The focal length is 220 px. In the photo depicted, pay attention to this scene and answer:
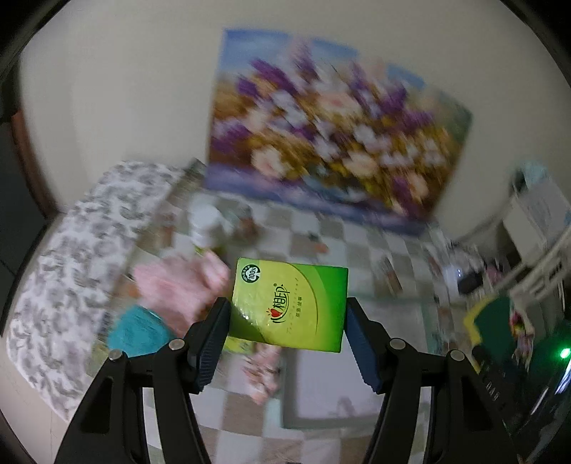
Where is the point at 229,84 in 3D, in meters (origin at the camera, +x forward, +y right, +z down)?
(0.350, -0.113, -0.329)

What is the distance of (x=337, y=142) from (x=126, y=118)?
24.03 inches

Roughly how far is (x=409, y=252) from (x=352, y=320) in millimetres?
504

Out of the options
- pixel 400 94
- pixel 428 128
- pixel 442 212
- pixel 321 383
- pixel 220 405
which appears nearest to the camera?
pixel 220 405

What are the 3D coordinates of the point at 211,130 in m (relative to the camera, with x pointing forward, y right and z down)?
(0.415, -0.162, -0.253)

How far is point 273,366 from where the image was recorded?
10.75 inches

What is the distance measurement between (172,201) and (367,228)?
473mm

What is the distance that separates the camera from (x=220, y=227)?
0.33 m

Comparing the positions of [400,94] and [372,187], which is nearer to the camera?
[400,94]

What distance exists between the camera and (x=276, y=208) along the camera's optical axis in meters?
0.50

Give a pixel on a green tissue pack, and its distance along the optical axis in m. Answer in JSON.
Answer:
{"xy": [291, 305], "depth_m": 0.104}

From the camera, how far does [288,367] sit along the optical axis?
0.978 ft

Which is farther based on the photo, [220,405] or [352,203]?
[352,203]

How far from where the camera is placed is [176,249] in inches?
15.23

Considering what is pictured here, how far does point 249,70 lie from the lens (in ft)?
1.09

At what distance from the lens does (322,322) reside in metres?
0.10

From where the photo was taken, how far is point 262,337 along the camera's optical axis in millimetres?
101

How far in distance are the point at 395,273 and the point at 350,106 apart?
14.71 inches
